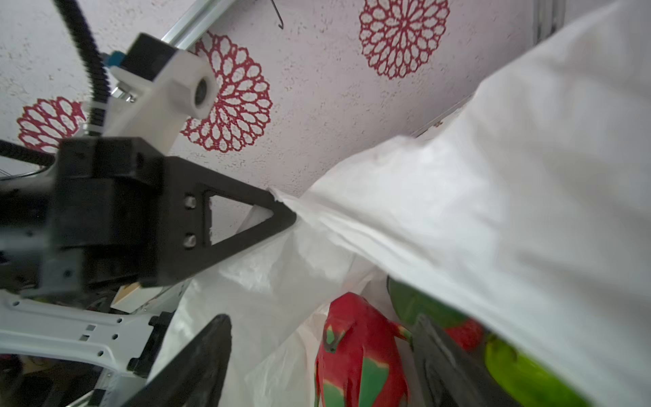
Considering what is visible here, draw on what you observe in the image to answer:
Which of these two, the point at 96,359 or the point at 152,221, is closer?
the point at 152,221

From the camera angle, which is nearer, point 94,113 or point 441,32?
point 94,113

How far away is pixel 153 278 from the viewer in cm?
11.7

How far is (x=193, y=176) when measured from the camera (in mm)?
132

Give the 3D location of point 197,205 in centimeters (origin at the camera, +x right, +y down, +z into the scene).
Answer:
(-7.4, 0.4, 13.4)

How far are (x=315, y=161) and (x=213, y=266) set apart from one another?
419 millimetres

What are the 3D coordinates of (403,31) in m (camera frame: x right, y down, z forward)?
(0.149, -0.289, 0.421)

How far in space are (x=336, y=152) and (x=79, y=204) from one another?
475 millimetres

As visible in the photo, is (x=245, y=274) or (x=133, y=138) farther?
(x=245, y=274)

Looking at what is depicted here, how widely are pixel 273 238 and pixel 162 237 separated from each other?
60 millimetres

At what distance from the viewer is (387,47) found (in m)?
0.434

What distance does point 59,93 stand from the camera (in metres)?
0.391

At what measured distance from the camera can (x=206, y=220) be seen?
141mm

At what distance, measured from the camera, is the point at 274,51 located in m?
0.410

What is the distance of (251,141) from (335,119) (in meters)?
0.189

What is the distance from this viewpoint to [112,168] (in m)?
0.100

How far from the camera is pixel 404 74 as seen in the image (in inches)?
18.25
